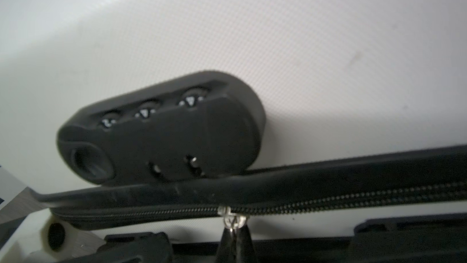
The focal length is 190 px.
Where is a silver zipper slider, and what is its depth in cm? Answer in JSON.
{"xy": [233, 220], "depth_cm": 8.5}
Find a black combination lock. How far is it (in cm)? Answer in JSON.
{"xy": [181, 129], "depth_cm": 5.9}
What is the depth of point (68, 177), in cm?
9.7
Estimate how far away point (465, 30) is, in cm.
4.4
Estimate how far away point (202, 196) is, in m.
0.080
